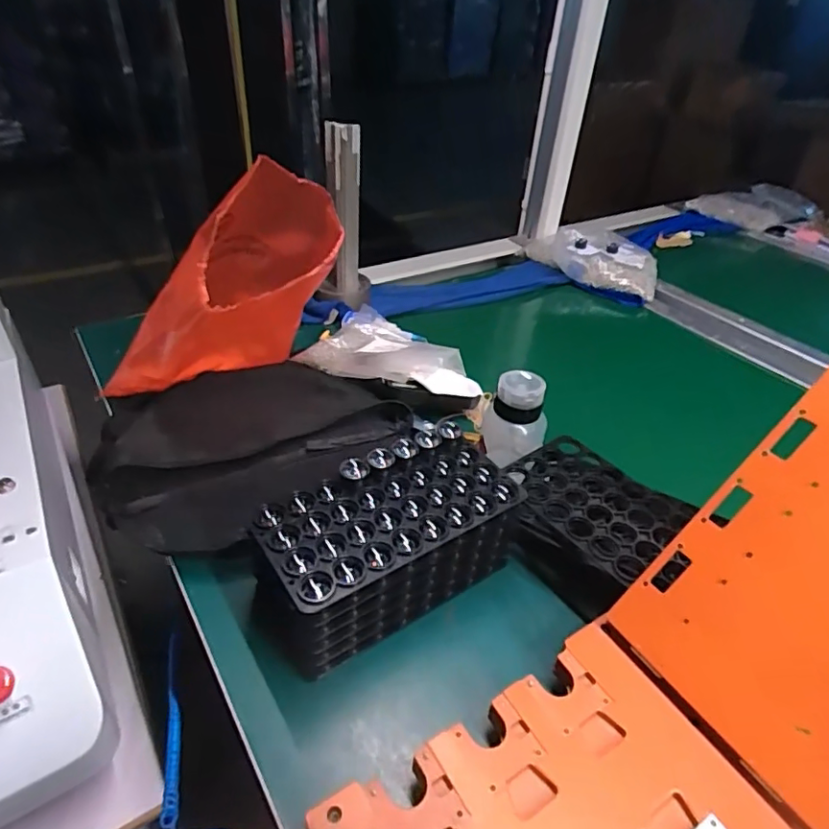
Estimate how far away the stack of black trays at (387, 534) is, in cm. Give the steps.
Endpoints: (258, 619), (505, 473)
Physical span ≈ 22.7 cm
Apparent span = √((505 − 258)² + (619 − 473)²) = 287 px
Focal length ≈ 550 px
Depth = focal length × physical span / apparent span = 550 × 22.7 / 287 = 43.5 cm
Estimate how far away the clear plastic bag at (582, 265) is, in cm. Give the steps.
Endpoints: (525, 244), (657, 280)
Physical span ≈ 25.1 cm
Apparent span = √((657 − 525)² + (280 − 244)²) = 137 px
Depth = focal length × physical span / apparent span = 550 × 25.1 / 137 = 100.8 cm
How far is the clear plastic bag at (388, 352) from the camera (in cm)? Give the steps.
Endpoints: (293, 357), (483, 392)
Physical span ≈ 24.0 cm
Apparent span = √((483 − 293)² + (392 − 357)²) = 193 px
Depth = focal length × physical span / apparent span = 550 × 24.0 / 193 = 68.4 cm
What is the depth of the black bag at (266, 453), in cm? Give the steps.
Endpoints: (94, 496), (405, 409)
Physical span ≈ 34.0 cm
Apparent span = √((405 − 94)² + (496 − 409)²) = 323 px
Depth = focal length × physical span / apparent span = 550 × 34.0 / 323 = 57.9 cm
